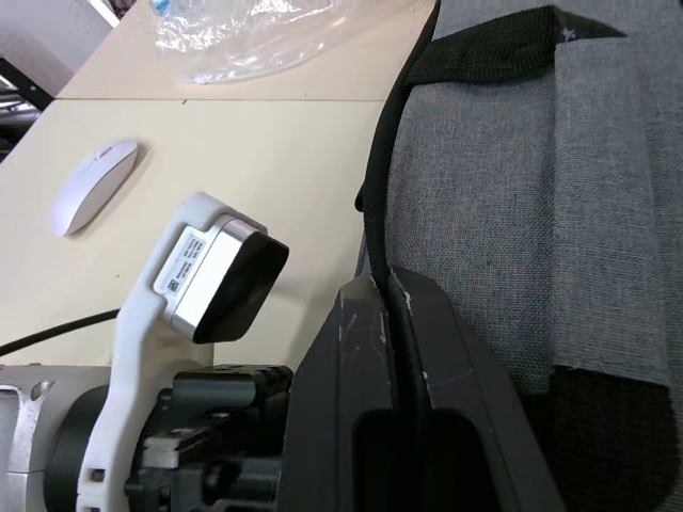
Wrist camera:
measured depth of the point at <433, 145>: 12 cm
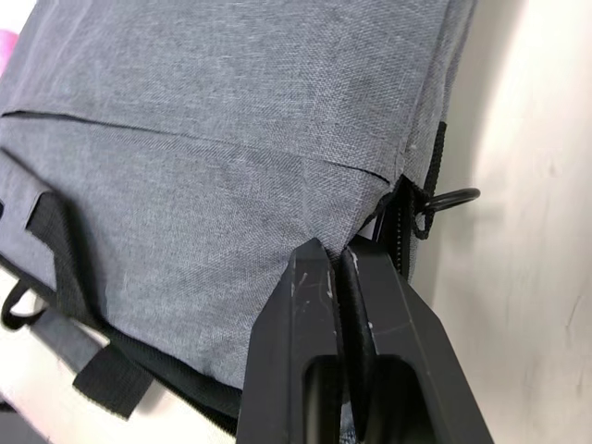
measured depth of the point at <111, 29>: 16 cm
